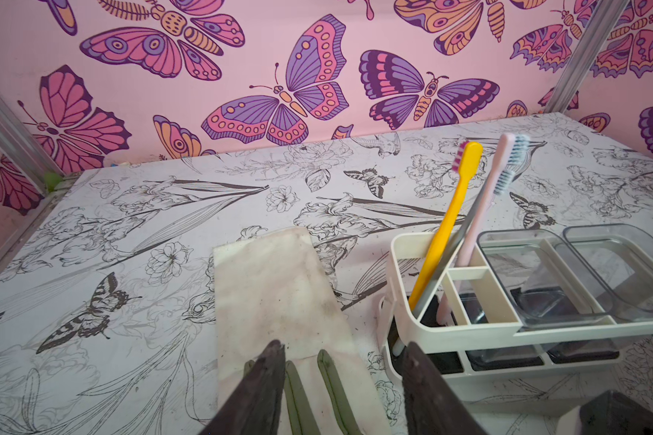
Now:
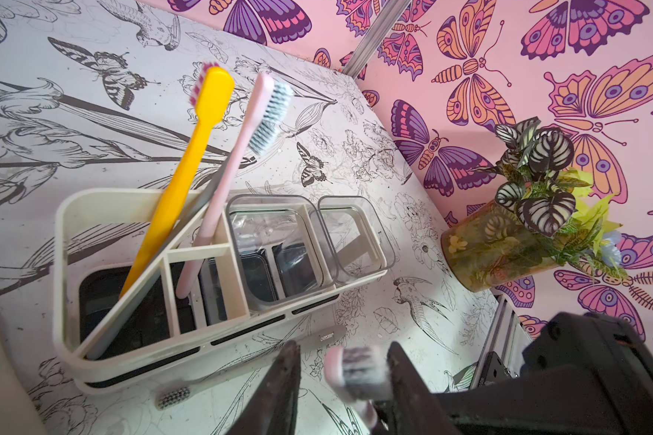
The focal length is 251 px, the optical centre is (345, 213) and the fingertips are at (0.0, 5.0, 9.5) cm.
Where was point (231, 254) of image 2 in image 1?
[491, 275]
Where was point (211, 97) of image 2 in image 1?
[469, 161]
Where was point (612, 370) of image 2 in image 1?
out of view
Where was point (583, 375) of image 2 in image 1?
out of view
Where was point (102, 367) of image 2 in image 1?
[430, 331]
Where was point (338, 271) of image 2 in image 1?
[617, 306]
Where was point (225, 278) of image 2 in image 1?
[486, 296]
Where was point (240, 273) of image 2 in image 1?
[503, 289]
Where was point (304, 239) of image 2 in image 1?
[552, 279]
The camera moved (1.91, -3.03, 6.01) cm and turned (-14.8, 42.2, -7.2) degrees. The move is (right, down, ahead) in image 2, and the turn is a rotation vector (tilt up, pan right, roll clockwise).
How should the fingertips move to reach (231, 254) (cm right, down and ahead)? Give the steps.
In image 1: (491, 275)
Lens distortion: small
Corrected for the turn = (491, 275) rotated by (14.8, -42.2, 7.2) degrees = (286, 207)
Shift in x = 286 - 231 = 55 px
Pixels from centre = 286 - 345 = -59 px
Depth = (focal length * move right - pixels from centre * move ahead) / shift = (251 * 1.91 - (-59) * 6.01) / 55 = (479.41 - (-354.59)) / 55 = 834 / 55 = 15.2 cm
Right of the camera: about -6.9 cm
Down from the camera: about 2.3 cm
From the fingertips = (right, down, depth) - fingertips = (-6.9, 2.3, 15.2) - (0.0, 5.0, 9.5) = (-6.9, -2.7, 5.7) cm
Between the fingers? no
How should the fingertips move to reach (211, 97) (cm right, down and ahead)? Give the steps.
In image 1: (469, 161)
Lens distortion: small
Corrected for the turn = (469, 161) rotated by (14.8, -42.2, 7.2) degrees = (285, 97)
Shift in x = 285 - 211 = 74 px
Pixels from centre = 285 - 345 = -60 px
Depth = (focal length * move right - pixels from centre * move ahead) / shift = (251 * 1.91 - (-60) * 6.01) / 74 = (479.41 - (-360.6)) / 74 = 840.01 / 74 = 11.4 cm
Right of the camera: about -6.0 cm
Down from the camera: about -5.0 cm
From the fingertips = (right, down, depth) - fingertips = (-6.0, -5.0, 11.4) - (0.0, 5.0, 9.5) = (-6.0, -10.0, 1.9) cm
Between the fingers? no
